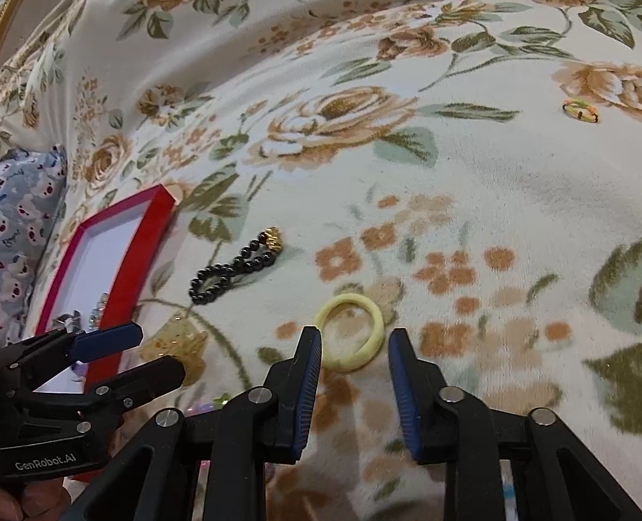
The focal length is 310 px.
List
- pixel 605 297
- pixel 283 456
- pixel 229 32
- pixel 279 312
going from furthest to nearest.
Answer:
pixel 229 32 → pixel 279 312 → pixel 605 297 → pixel 283 456

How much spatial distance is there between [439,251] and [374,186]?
0.064 m

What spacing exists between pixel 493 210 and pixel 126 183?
21.45 inches

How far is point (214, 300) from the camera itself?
201 millimetres

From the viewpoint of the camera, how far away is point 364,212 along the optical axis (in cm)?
18.0

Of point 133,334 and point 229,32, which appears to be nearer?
point 133,334

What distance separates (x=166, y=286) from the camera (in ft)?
0.773

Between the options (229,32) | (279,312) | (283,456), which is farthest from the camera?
(229,32)

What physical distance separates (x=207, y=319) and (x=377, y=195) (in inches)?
5.25

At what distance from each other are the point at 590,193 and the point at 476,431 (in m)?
0.142

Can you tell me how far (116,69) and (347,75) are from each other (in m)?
0.479

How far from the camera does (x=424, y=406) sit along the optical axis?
7.5cm

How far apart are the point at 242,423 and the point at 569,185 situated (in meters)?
0.182

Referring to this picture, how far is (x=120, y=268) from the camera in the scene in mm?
228

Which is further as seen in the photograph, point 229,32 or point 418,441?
point 229,32

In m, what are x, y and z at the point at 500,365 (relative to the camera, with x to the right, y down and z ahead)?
(0.069, 0.042, 0.103)

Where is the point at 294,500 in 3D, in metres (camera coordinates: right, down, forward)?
(-0.014, 0.101, 0.103)

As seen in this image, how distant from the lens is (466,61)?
23.0 cm

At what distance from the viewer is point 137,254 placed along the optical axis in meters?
0.247

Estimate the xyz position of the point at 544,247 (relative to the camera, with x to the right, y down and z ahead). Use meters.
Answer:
(0.103, -0.006, 0.118)

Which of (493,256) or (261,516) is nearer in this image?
(261,516)

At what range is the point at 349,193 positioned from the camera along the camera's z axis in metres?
0.193

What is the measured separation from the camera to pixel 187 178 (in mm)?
333
